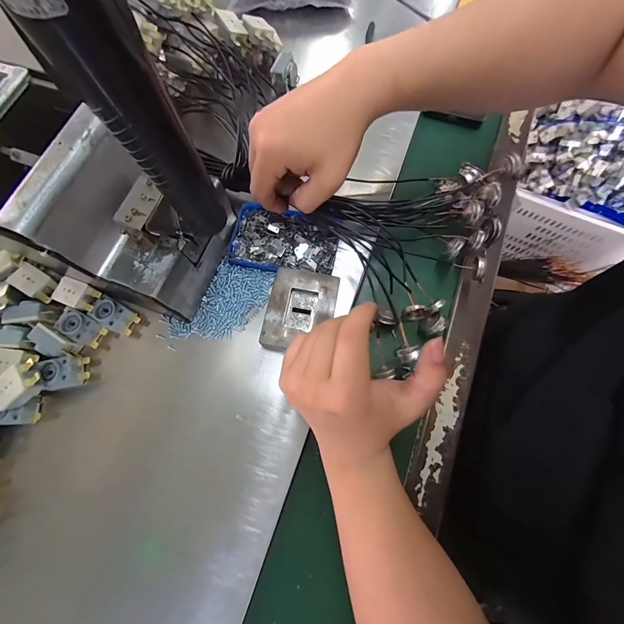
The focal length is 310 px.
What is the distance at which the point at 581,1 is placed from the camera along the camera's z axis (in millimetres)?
226

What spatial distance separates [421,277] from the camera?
1.136 feet

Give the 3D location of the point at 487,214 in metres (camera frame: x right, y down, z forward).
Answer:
(0.180, -0.100, 0.316)

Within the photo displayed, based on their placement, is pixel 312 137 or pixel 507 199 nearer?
pixel 312 137

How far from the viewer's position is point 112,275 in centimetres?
25.3

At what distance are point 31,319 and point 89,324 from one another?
0.055m

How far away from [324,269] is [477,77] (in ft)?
0.691

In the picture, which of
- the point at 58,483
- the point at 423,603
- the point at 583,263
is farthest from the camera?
the point at 583,263

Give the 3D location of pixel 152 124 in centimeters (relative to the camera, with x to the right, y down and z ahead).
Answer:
(-8.3, -9.7, 16.0)

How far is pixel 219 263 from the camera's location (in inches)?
13.09

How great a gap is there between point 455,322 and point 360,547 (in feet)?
0.745

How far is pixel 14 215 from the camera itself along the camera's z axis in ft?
0.637

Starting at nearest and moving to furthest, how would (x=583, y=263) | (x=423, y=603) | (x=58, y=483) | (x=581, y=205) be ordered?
1. (x=423, y=603)
2. (x=58, y=483)
3. (x=581, y=205)
4. (x=583, y=263)

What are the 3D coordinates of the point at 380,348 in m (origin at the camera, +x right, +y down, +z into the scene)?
(0.072, 0.038, 0.322)

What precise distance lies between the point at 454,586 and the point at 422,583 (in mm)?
28

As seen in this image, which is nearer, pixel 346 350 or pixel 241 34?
pixel 346 350

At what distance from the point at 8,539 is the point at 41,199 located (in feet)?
1.080

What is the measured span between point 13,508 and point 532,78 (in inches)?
24.37

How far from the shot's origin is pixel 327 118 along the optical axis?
0.237 metres

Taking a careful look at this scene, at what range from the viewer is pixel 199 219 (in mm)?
236

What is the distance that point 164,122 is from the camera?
0.166 m

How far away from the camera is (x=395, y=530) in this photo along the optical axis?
0.778ft
